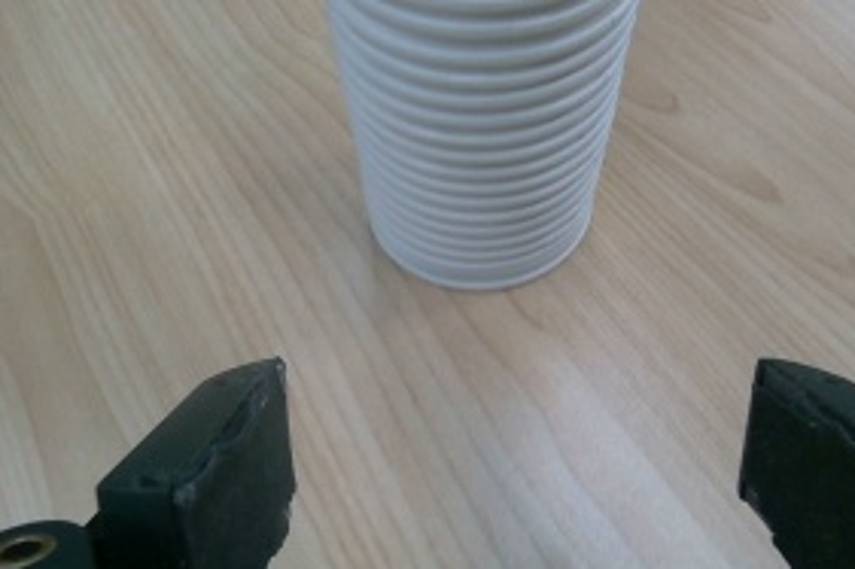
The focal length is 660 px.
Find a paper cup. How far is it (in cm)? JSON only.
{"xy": [482, 80], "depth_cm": 13.6}
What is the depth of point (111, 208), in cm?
22.1
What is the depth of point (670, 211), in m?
0.216
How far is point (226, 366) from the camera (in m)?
0.193
